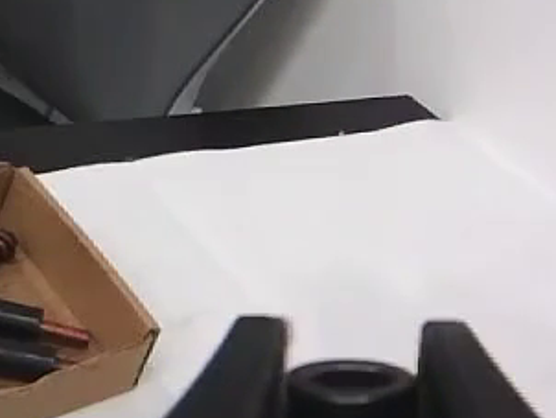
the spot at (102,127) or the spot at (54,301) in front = spot at (54,301)
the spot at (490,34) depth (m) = 0.882
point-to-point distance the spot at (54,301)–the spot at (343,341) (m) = 0.176
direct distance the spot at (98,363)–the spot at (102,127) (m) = 0.284
